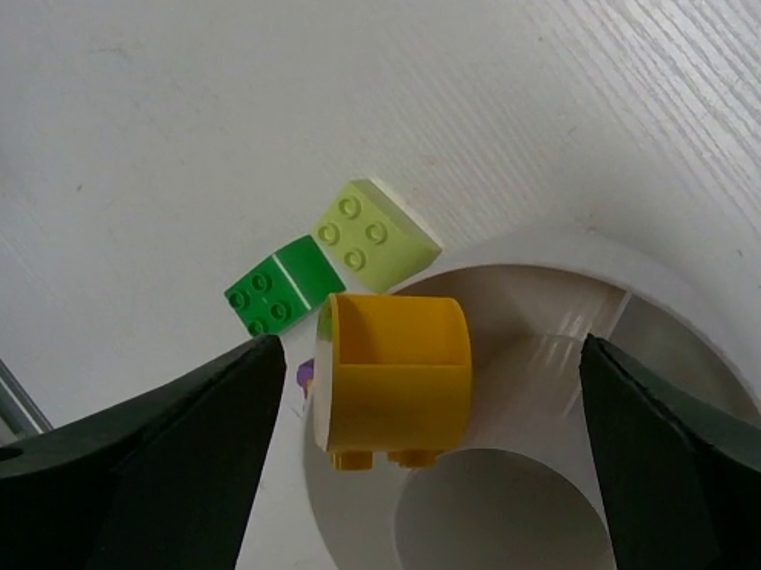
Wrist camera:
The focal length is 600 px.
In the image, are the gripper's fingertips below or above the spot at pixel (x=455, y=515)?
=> In the image, the gripper's fingertips are above the spot at pixel (x=455, y=515).
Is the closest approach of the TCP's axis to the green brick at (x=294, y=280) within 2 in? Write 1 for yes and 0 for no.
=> 0
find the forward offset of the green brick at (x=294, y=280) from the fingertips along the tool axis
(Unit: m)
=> The green brick at (x=294, y=280): 0.095 m.
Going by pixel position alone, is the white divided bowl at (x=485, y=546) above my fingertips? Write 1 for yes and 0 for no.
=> 0.
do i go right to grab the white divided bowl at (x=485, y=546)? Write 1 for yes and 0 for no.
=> 1
